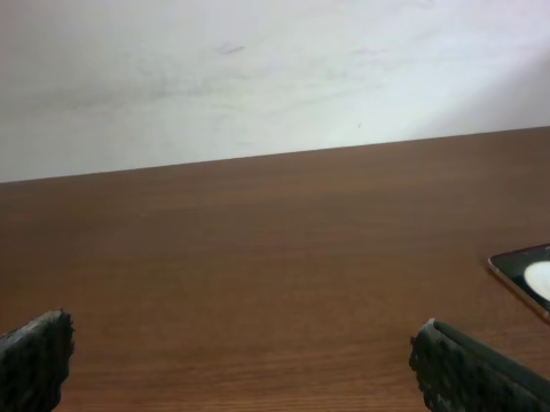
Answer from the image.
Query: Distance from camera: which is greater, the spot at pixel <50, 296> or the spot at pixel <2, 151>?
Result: spot at pixel <2, 151>
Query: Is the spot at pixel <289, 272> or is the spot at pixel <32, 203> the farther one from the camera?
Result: spot at pixel <32, 203>
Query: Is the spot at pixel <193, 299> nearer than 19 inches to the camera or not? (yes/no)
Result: yes
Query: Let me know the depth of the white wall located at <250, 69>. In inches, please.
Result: 22
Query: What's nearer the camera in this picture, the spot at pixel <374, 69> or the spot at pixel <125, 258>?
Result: spot at pixel <125, 258>
